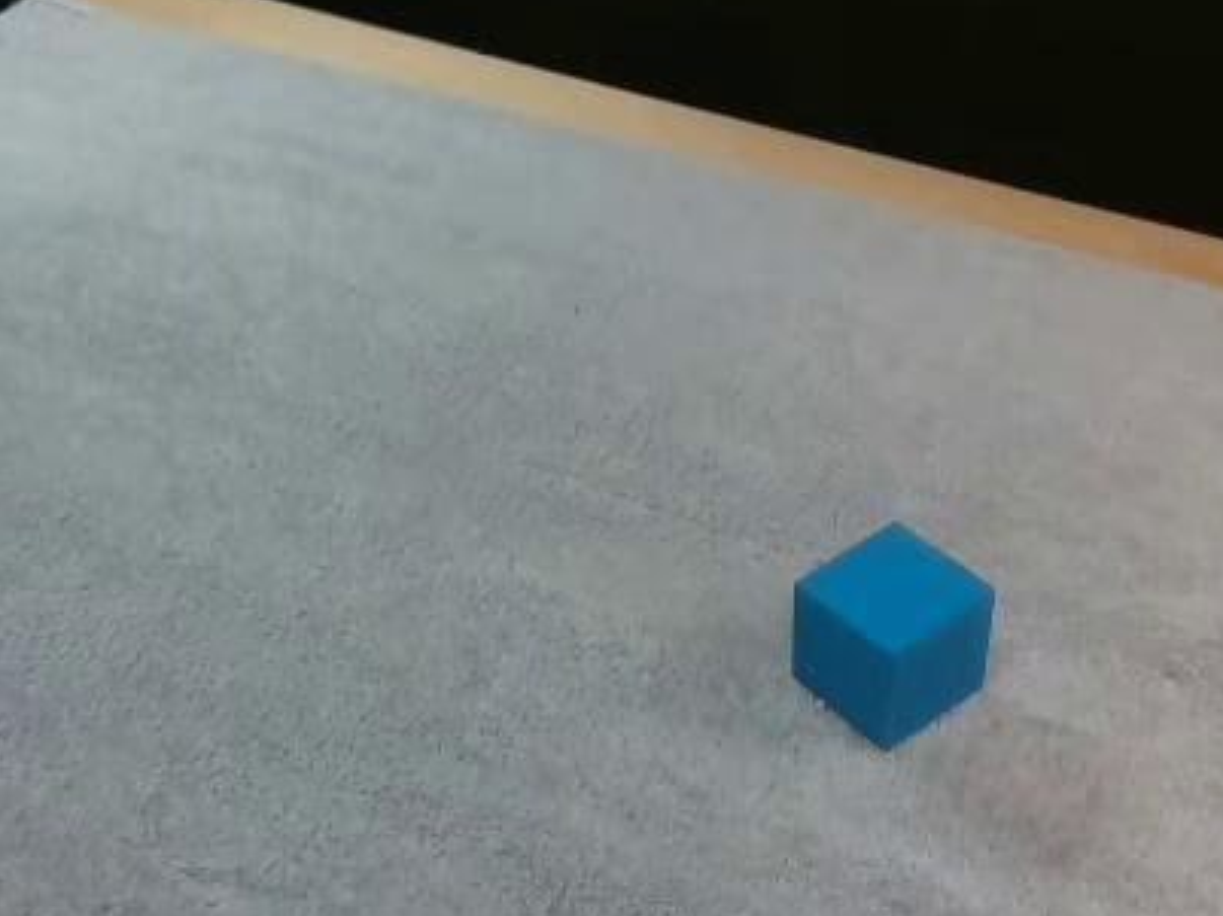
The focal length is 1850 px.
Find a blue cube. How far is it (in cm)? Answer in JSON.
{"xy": [892, 619], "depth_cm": 51.6}
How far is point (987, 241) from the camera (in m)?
0.712
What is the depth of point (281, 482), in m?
0.640
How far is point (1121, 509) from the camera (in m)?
0.597
